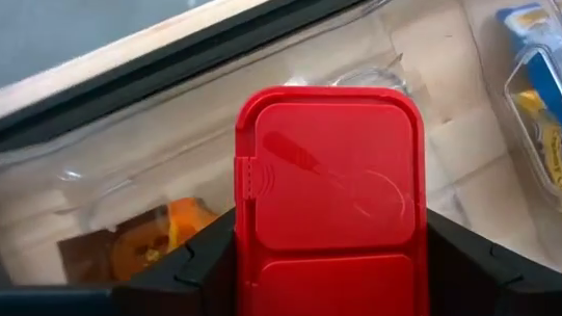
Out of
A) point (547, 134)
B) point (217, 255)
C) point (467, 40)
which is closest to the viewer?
point (217, 255)

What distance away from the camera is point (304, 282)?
0.249 feet

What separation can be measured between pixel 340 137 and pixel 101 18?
3.966ft

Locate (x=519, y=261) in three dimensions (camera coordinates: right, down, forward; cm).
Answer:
(4.7, 2.0, 6.4)

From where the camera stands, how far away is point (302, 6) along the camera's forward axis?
20.7 cm

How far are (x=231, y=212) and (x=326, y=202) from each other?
3.0 centimetres

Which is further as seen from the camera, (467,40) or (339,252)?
(467,40)

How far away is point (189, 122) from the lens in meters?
0.214

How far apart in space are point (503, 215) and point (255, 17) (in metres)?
0.211

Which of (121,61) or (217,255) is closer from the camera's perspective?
(217,255)

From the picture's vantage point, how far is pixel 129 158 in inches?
8.36

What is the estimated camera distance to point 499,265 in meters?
0.063

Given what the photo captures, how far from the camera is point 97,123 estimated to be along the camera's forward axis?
0.210 m

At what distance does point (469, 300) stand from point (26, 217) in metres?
0.238

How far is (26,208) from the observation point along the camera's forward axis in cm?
20.9

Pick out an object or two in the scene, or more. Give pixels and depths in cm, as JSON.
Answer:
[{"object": "red-lidded spice jar", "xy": [330, 209], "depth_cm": 7.8}, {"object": "red lid", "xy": [264, 224], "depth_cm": 7.7}]

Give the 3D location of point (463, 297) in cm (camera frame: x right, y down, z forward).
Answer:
(3.8, 2.9, 6.8)

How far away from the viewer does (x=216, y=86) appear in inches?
8.48
